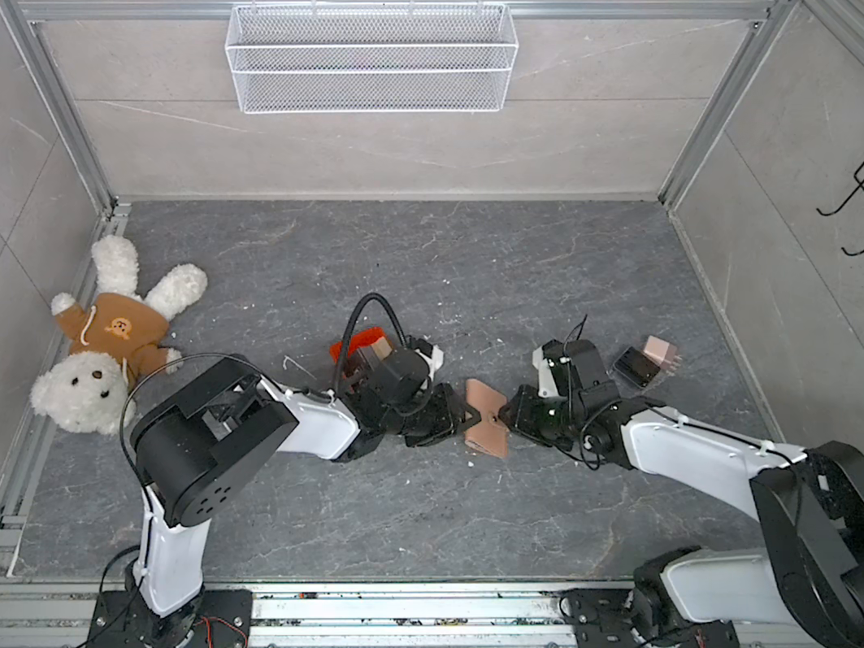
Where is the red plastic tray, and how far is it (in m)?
(362, 340), 0.979 m
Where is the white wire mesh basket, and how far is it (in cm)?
(474, 76), 100.5 cm
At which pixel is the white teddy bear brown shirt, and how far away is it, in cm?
(127, 344), 93.1 cm
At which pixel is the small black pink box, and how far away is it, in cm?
(639, 367), 96.0 cm
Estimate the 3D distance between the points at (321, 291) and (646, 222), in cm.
67.7
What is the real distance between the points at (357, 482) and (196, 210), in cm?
64.3
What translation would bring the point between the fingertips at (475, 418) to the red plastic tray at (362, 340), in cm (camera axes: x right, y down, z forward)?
-16.9, -10.3, 9.0
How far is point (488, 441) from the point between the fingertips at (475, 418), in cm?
4.1
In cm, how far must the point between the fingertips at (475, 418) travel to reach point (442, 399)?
10.6
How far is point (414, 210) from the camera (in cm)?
121.6
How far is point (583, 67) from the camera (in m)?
1.041
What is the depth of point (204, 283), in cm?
102.9
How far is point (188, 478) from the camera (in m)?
0.487
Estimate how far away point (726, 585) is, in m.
0.560
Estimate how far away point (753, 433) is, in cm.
91.9
